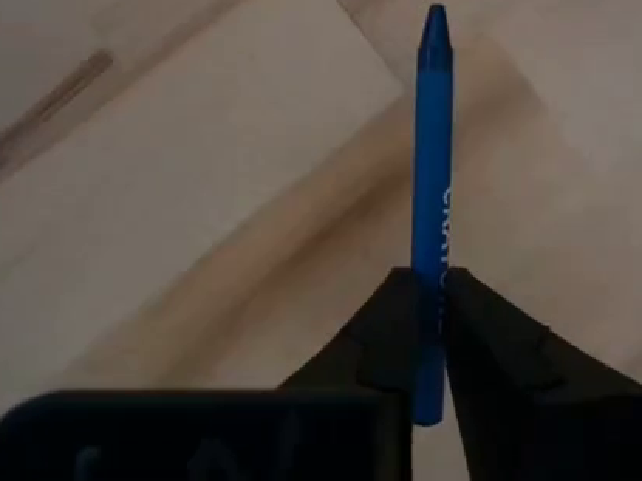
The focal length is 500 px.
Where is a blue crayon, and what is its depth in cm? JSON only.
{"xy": [435, 57], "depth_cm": 9.8}
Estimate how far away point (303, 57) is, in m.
0.12
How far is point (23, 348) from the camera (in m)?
0.12
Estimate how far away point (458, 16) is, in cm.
12.0
